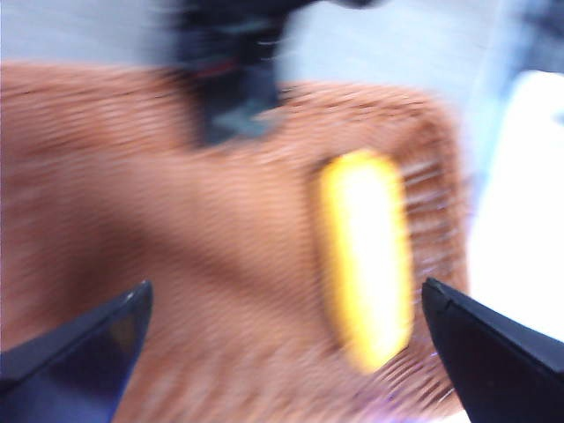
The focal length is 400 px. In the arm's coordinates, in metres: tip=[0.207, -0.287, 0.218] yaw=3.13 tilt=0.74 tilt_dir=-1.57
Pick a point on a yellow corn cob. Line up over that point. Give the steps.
Yellow corn cob: pixel (368, 284)
Where the gripper would land: (292, 334)
Error right in the picture ≈ 0.051 m
Error up in the picture ≈ 0.028 m
Picture right, in the arm's axes = (cos(yaw), sin(yaw)) = (cos(3.13), sin(3.13)) = (-1.000, 0.012)
Picture up, in the arm's axes = (-sin(yaw), cos(yaw)) = (-0.012, -1.000)
Move = error right · picture right + error up · picture up = 0.051 · (-1.000, 0.012) + 0.028 · (-0.012, -1.000) = (-0.051, -0.027) m
Goal = tip + move = (0.207, -0.287) + (-0.051, -0.027) = (0.156, -0.314) m
Length of the move = √((-0.051)² + (-0.027)²) = 0.058 m
Already lined up (within 0.02 m)? 0.058 ≥ 0.02, so no
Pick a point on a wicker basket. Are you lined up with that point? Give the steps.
Wicker basket: pixel (115, 203)
Where the gripper would land: (292, 334)
Error right in the picture ≈ -0.108 m
Error up in the picture ≈ 0.074 m
Picture right, in the arm's axes = (cos(yaw), sin(yaw)) = (cos(3.13), sin(3.13)) = (-1.000, 0.012)
Picture up, in the arm's axes = (-sin(yaw), cos(yaw)) = (-0.012, -1.000)
Move = error right · picture right + error up · picture up = -0.108 · (-1.000, 0.012) + 0.074 · (-0.012, -1.000) = (0.107, -0.075) m
Goal = tip + move = (0.207, -0.287) + (0.107, -0.075) = (0.314, -0.362) m
Length of the move = √(0.107² + (-0.075)²) = 0.131 m
Lined up (within 0.02 m)? 0.131 ≥ 0.02, so no
